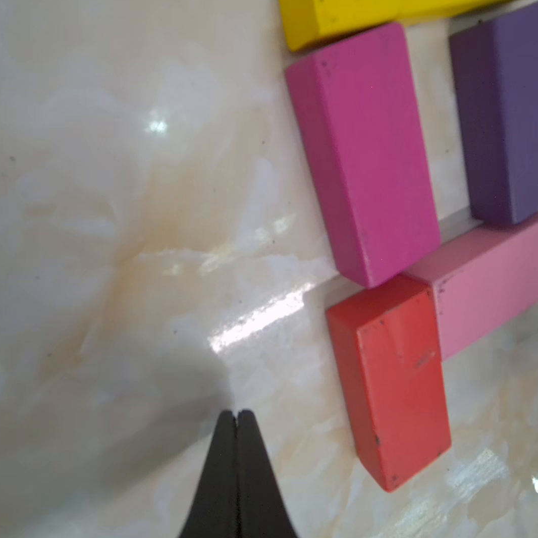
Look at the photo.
Input: distance camera the short red block
A. 97 mm B. 209 mm C. 307 mm D. 143 mm
Output: A. 97 mm
Input: Width of the pink bar near (352, 84) please.
A. 31 mm B. 15 mm
Output: A. 31 mm
Input: What is the true length of the pink bar near (352, 84), not its size in pixels?
A. 59 mm B. 117 mm
Output: A. 59 mm
